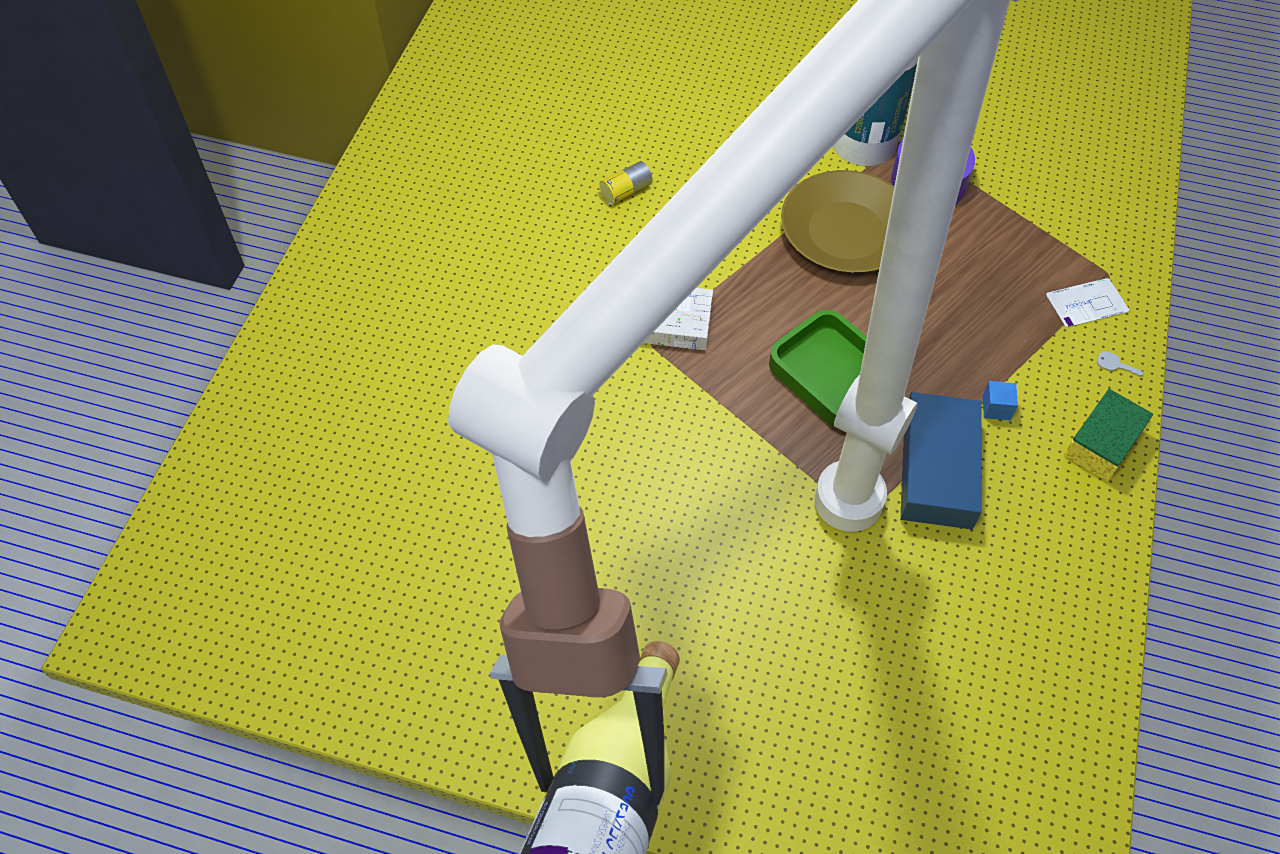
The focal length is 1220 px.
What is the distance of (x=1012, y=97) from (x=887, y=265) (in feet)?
2.93

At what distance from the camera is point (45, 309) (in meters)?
2.32

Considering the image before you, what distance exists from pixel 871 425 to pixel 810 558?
20.3cm

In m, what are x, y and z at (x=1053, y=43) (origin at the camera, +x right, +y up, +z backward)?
(0.590, 0.547, -1.736)

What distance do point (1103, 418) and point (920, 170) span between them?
66.3cm

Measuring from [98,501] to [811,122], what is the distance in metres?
1.81

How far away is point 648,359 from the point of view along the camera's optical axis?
4.703 feet

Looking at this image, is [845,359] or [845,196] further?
[845,196]

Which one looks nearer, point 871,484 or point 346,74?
point 871,484

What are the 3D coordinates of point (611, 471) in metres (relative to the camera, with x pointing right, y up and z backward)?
(-0.032, -0.049, -1.351)

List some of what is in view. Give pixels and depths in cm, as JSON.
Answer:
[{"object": "tray", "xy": [820, 361], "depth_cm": 142.9}, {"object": "battery", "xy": [626, 182], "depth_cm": 154.5}]

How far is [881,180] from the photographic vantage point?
5.110ft

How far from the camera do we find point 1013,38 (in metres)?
1.74

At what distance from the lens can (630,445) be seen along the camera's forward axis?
53.91 inches

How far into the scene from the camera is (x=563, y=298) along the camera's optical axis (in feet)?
4.86

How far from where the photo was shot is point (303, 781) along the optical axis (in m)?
1.84

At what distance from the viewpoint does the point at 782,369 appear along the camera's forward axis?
1399 millimetres

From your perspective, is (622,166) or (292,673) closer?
(292,673)
